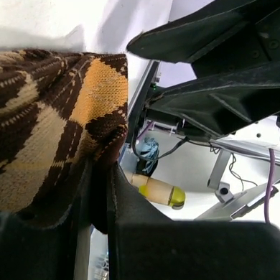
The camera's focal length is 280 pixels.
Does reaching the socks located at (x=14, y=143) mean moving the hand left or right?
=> left
